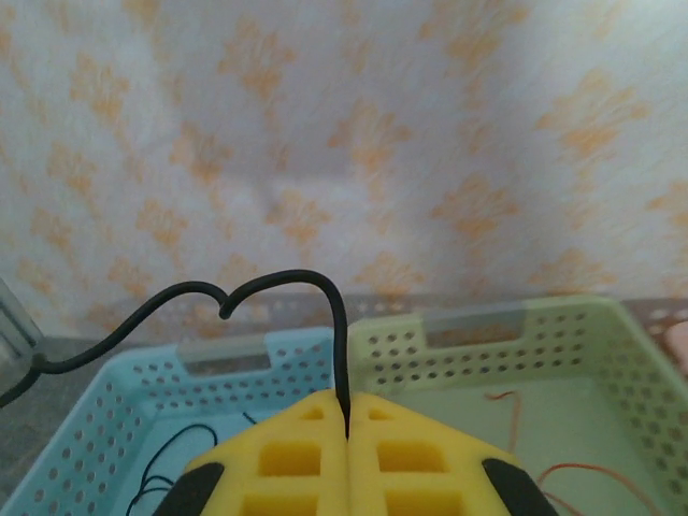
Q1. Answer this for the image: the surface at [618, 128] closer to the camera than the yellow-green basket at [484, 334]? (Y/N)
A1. Y

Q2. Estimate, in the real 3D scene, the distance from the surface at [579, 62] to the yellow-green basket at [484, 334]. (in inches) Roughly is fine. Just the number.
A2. 8

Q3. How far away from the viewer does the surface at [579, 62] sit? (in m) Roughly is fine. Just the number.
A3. 0.24

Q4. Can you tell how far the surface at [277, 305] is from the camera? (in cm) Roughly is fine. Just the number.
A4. 42

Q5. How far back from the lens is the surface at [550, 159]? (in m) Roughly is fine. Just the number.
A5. 0.28

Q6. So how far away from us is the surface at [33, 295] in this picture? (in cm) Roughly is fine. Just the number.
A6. 51

